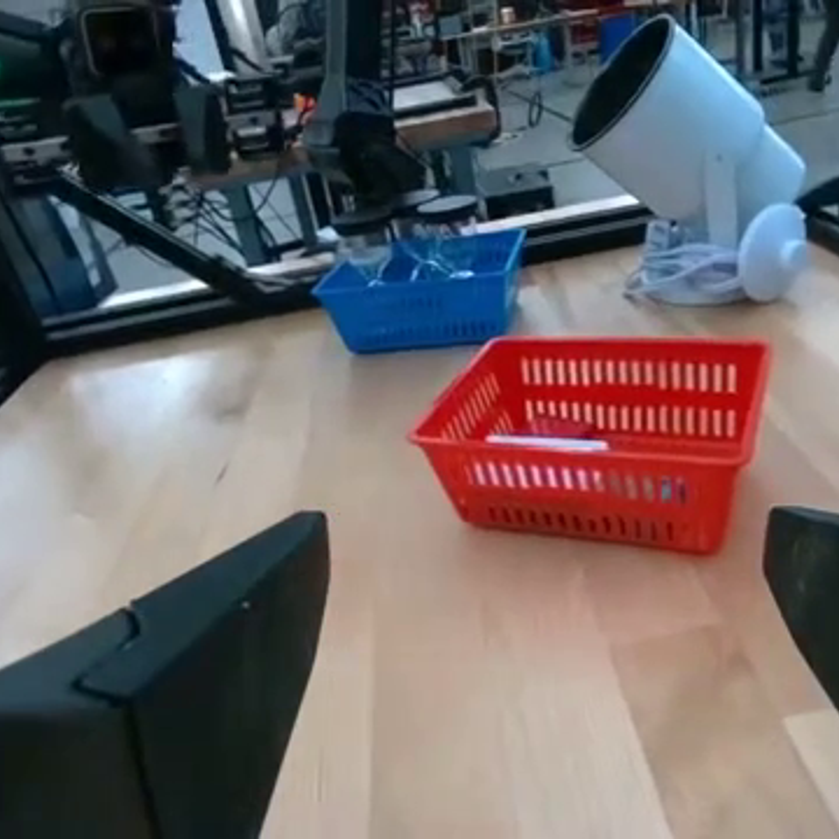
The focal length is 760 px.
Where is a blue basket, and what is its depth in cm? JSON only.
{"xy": [429, 313], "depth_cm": 56.5}
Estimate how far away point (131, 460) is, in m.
0.50
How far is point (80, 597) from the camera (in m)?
0.38
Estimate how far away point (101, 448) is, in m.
0.53
